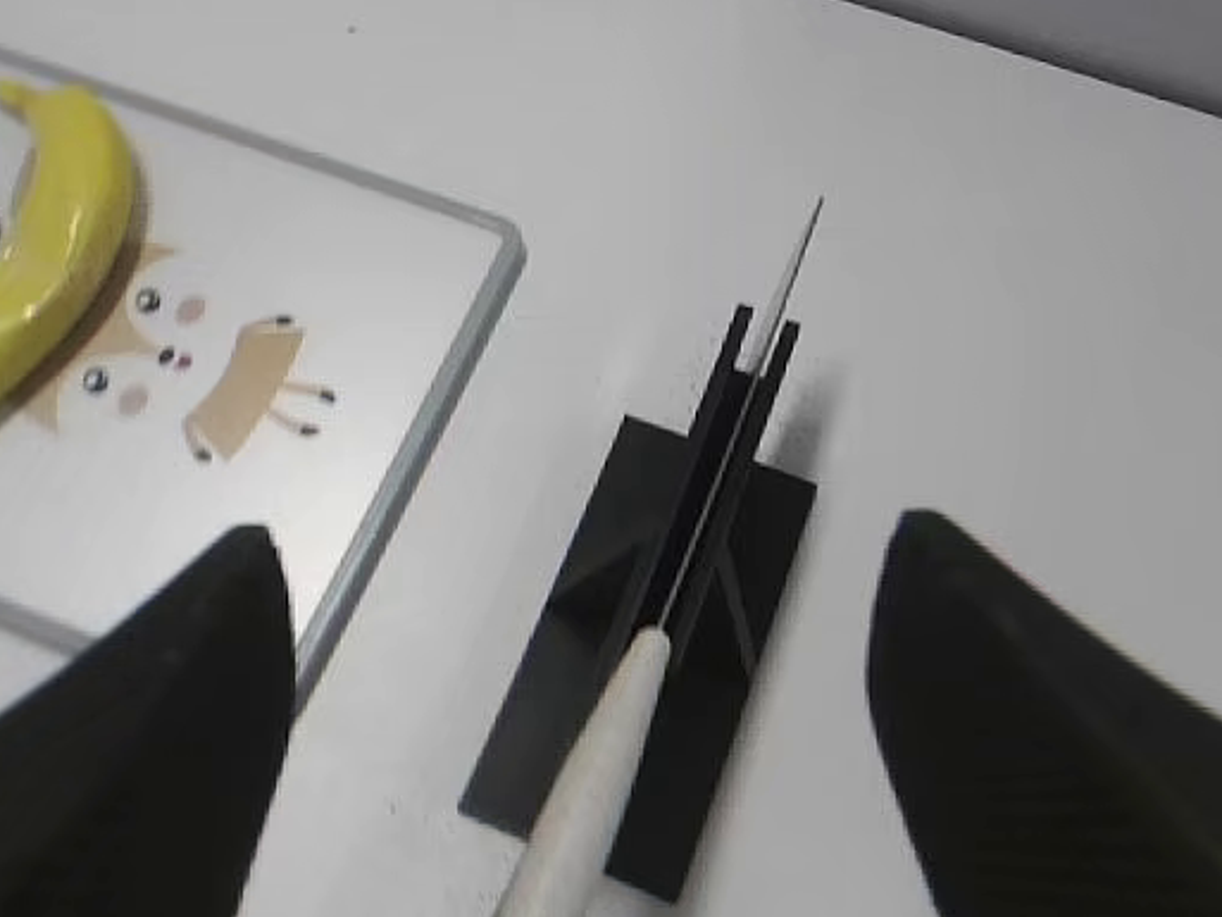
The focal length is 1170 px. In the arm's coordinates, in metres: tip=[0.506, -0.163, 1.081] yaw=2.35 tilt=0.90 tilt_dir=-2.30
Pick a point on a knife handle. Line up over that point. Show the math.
Knife handle: at (594, 799)
Where the gripper would land: (650, 859)
Offset right in the picture ≈ -0.009 m
Offset up in the picture ≈ 0.002 m
Picture right, in the arm's axes = (cos(yaw), sin(yaw)) = (cos(2.35), sin(2.35)) = (-0.703, 0.711)
Picture up, in the arm's axes = (-sin(yaw), cos(yaw)) = (-0.711, -0.703)
Move = offset right × picture right + offset up × picture up = -0.009 × (-0.703, 0.711) + 0.002 × (-0.711, -0.703) = (0.005, -0.008) m
New position = tip + move = (0.506, -0.163) + (0.005, -0.008) = (0.511, -0.171) m
Length of the move = √(0.005² + (-0.008)²) = 0.009 m
Lined up before moving (within 0.02 m)? 0.009 < 0.02, so yes
